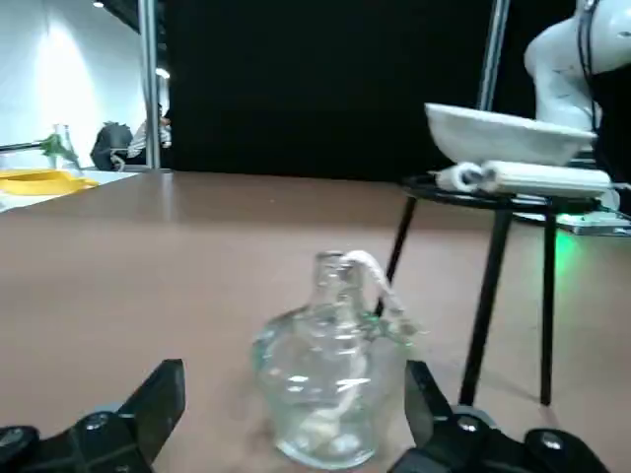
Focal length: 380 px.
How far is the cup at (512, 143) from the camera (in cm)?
13.6
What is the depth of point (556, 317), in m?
0.347
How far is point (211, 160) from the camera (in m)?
1.340
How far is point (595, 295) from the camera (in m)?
0.408
